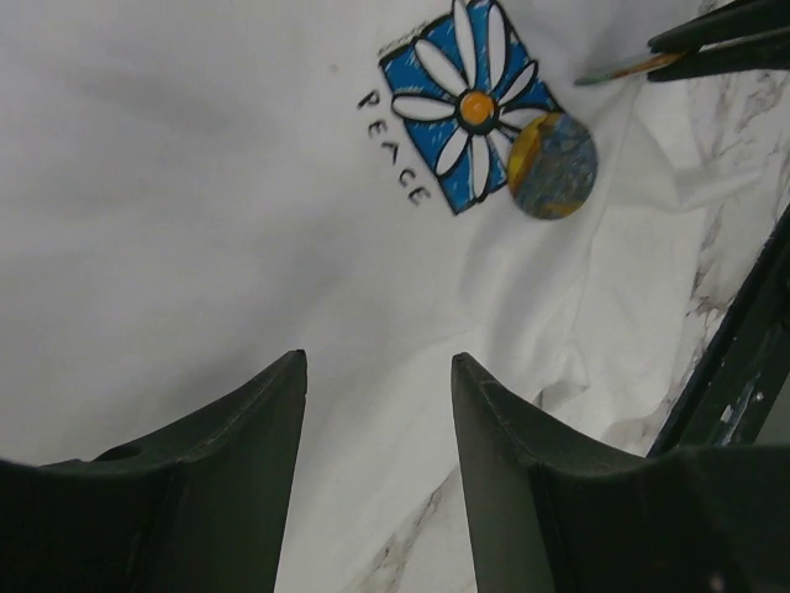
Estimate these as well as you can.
Input: Is the cloth at (231, 192) on the gripper's line, within 4cm?
Output: No.
Input: Is the round badge at (552, 166) on the gripper's line, within 5cm?
Output: No.
